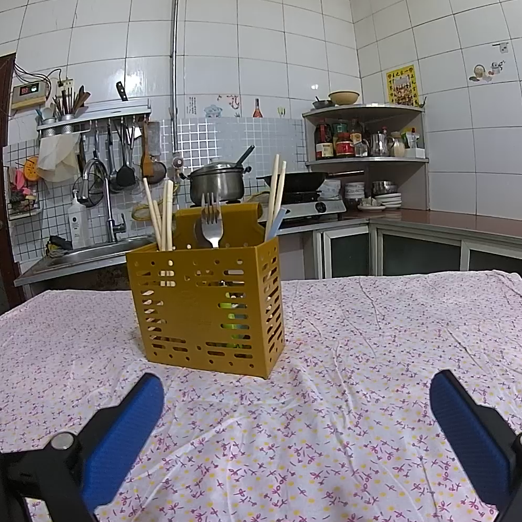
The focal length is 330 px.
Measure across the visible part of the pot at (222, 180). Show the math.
Actual span ≈ 23.5 cm
Edge pixels: (189, 186), (243, 179)
Apparent span = √((243 − 189)² + (186 − 179)²) = 54 px
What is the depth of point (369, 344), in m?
0.36
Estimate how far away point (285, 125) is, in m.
1.84
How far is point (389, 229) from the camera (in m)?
1.44
